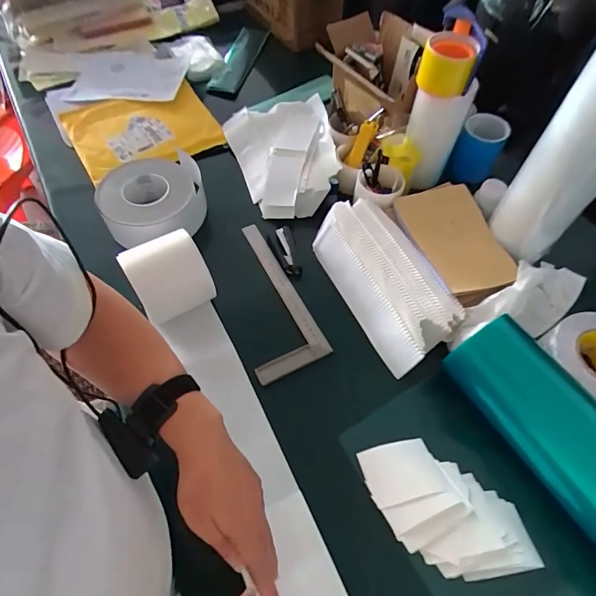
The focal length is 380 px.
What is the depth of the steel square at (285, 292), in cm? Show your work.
Opposite edges: (241, 229), (309, 364)
Physical size ≈ 26.1 cm
Apparent size = sqrt((309 - 241)^2 + (364 - 229)^2) = 151 px
Depth = focal length * physical size / apparent size = 380 * 26.1 / 151 = 65.7 cm
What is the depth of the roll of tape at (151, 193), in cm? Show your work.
Opposite edges: (98, 211), (204, 188)
Physical size ≈ 20.6 cm
Apparent size = sqrt((204 - 98)^2 + (211 - 188)^2) = 108 px
Depth = focal length * physical size / apparent size = 380 * 20.6 / 108 = 72.5 cm
